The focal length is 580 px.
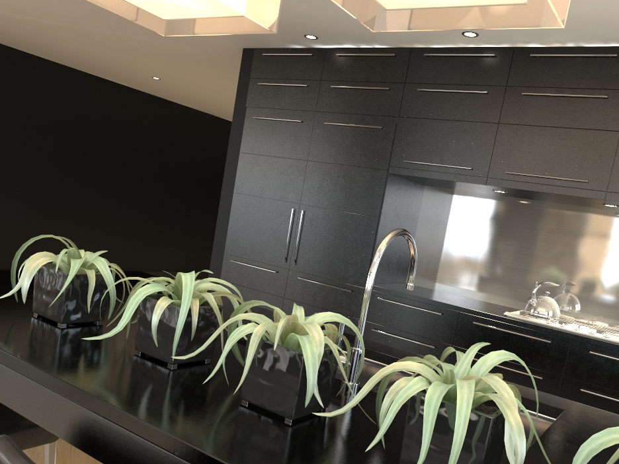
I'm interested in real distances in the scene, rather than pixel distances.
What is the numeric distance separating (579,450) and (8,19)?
6.16 m

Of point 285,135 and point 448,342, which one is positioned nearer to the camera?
point 448,342

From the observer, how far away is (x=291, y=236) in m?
4.68

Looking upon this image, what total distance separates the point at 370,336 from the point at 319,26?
86.7 inches

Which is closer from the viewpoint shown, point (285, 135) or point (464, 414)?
point (464, 414)

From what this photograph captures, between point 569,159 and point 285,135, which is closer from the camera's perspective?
point 569,159

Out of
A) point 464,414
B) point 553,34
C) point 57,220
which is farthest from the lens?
point 57,220

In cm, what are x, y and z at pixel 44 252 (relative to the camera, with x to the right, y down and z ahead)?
(-73, 6, 161)

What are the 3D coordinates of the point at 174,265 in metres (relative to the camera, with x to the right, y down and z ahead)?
(-2.20, 0.55, 9.54)

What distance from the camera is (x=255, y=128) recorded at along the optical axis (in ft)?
16.2

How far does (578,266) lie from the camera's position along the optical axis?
413 centimetres

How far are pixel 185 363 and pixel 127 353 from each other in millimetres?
146

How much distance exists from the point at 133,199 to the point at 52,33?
10.4ft

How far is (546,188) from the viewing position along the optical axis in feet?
11.9

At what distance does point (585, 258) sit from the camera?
412 cm

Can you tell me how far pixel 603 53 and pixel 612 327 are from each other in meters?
1.74

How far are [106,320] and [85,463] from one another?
66 cm

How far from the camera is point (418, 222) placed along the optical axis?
4.83m

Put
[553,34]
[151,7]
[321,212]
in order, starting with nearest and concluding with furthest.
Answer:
[151,7] → [553,34] → [321,212]

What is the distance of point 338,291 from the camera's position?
4405 mm

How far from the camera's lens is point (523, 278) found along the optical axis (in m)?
4.34

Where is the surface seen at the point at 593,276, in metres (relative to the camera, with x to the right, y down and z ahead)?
(1.99, 0.31, 4.08)

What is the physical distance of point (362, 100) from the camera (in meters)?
4.41
